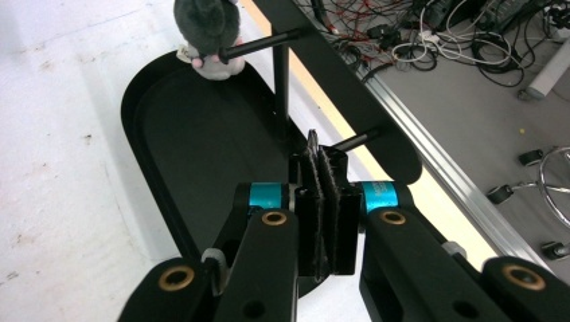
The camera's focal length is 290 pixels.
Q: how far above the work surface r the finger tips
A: 7.3 in
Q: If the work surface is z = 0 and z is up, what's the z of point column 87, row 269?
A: 0.0 in
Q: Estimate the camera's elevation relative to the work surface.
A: 11.4 in
